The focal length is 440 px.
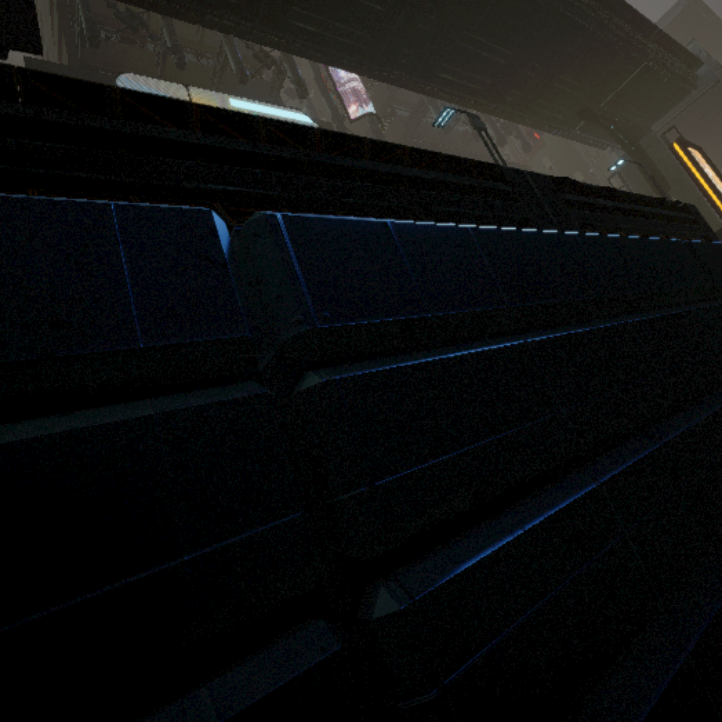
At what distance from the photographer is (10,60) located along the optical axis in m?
66.3

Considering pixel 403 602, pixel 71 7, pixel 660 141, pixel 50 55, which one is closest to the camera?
pixel 403 602

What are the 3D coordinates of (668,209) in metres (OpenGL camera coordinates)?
(5.99, 2.99, -8.22)

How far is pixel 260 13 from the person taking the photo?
11729mm

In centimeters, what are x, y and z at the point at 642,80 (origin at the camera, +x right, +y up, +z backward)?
(1351, 1352, -1988)

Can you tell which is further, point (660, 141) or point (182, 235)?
point (660, 141)

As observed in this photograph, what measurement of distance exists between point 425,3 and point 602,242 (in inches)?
523

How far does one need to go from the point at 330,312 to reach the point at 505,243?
1810mm

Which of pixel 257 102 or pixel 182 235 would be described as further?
pixel 257 102

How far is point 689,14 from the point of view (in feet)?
133

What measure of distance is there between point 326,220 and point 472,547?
1836 mm

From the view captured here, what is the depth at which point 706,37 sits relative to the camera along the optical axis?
4456 cm

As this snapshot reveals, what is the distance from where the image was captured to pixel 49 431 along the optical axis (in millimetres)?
1453

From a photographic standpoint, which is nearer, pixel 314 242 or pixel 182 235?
pixel 182 235

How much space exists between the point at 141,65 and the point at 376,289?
859 inches

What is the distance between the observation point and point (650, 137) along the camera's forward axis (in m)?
20.7

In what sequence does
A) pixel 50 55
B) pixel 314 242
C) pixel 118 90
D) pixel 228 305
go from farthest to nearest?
pixel 50 55
pixel 118 90
pixel 314 242
pixel 228 305

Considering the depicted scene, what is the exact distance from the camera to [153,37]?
15602 mm

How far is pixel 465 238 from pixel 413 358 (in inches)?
46.7

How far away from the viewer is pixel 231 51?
693 inches

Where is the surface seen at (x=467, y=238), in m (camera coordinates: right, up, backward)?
(0.76, 0.89, -3.07)

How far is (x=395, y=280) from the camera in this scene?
2519mm

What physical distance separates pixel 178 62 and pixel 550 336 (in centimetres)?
1868
